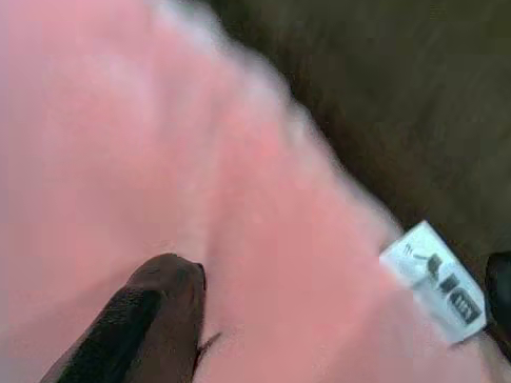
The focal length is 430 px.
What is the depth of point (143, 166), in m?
0.110
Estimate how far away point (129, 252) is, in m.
0.106
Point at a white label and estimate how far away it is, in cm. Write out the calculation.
Pixel: (435, 279)
Endpoints: (401, 237), (478, 332)
Size in pixels = sqrt((478 - 401)**2 + (332 - 237)**2) = 122 px
Real size ~ 3.0 cm
Depth = focal length * real size / size in pixels = 430 * 3.0 / 122 = 10.6 cm
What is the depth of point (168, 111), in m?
0.114
